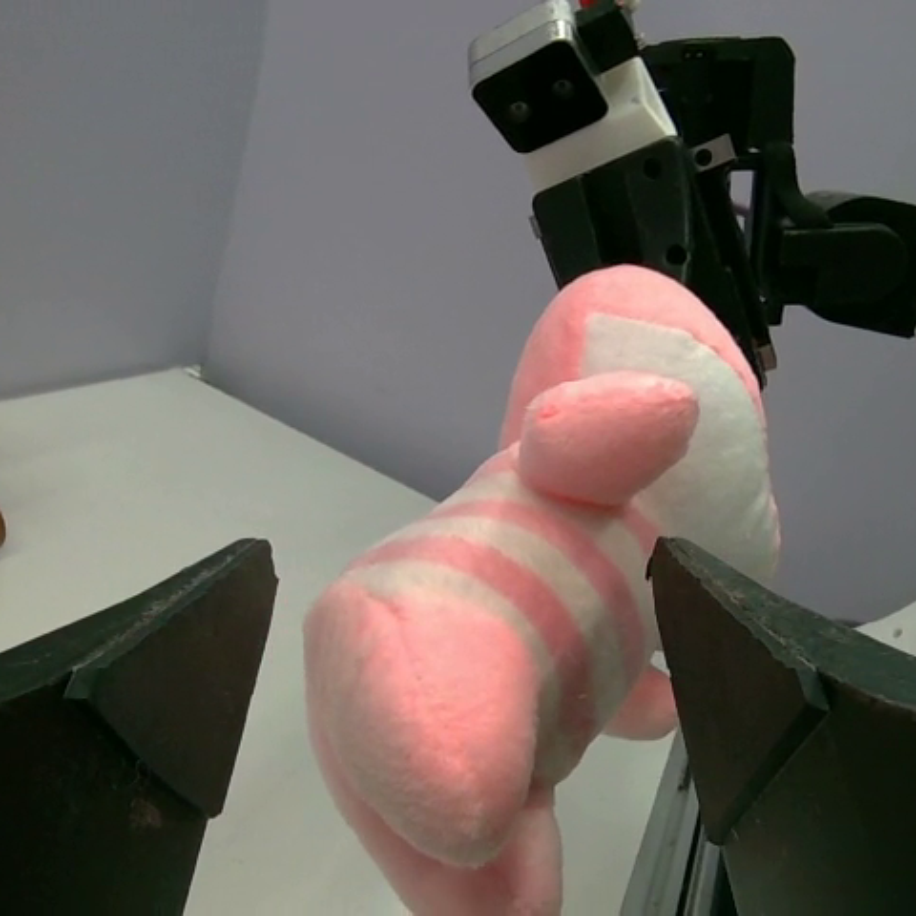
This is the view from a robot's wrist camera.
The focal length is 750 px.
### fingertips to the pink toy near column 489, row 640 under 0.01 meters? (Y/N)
N

